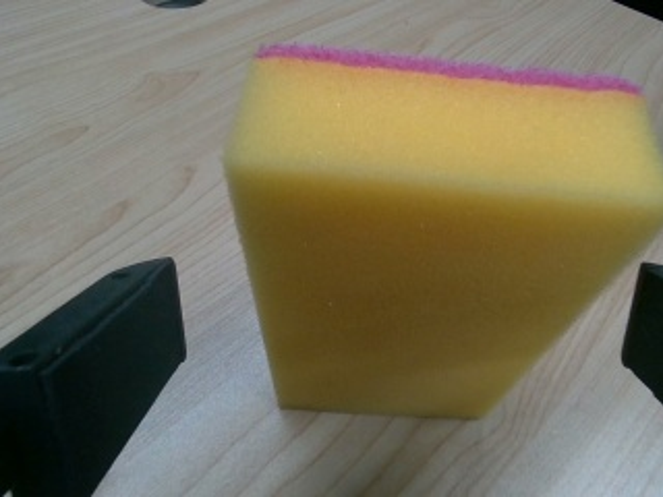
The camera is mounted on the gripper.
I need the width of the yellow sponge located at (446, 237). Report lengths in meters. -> 0.066 m
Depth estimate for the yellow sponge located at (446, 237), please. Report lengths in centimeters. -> 7.3 cm
